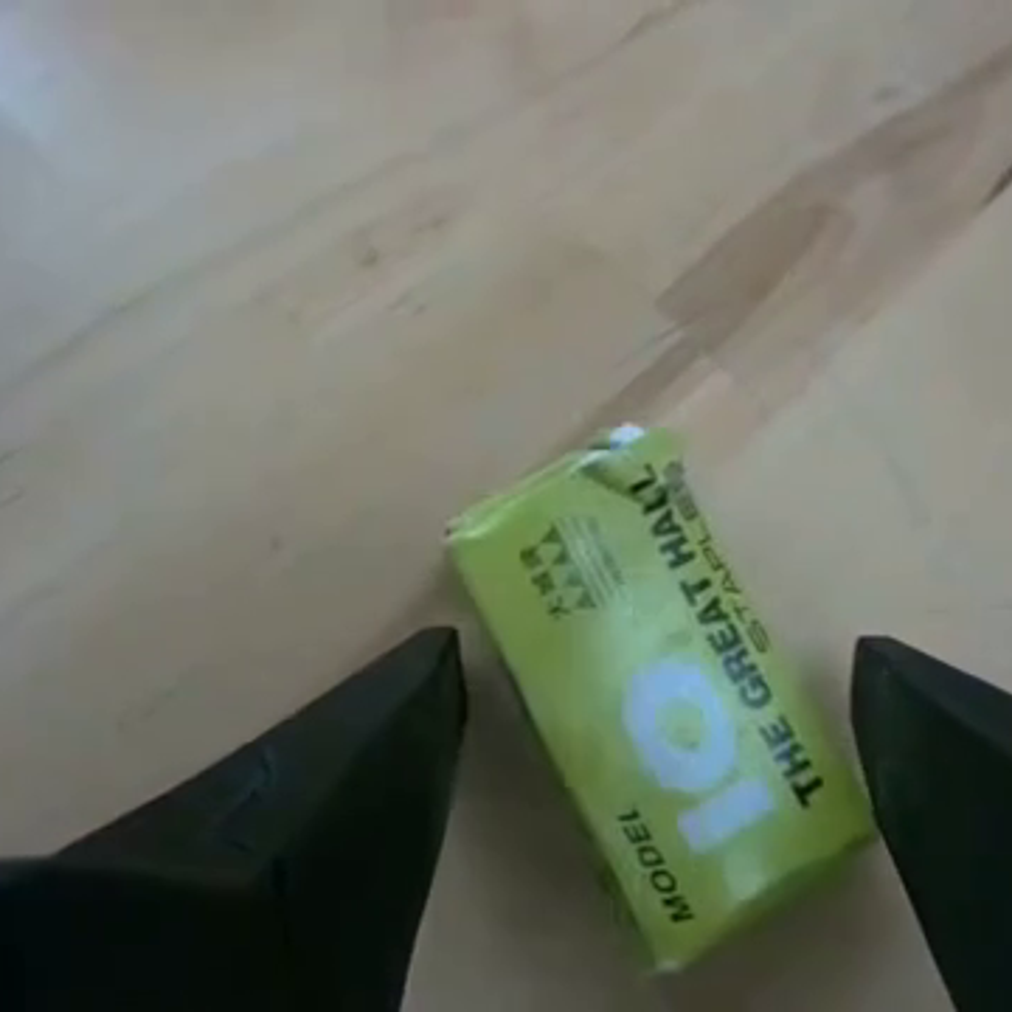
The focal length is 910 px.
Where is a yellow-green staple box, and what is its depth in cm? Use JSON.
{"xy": [712, 785], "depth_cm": 9.9}
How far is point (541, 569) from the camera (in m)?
0.102
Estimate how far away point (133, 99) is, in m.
0.128
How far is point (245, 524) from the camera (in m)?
0.114
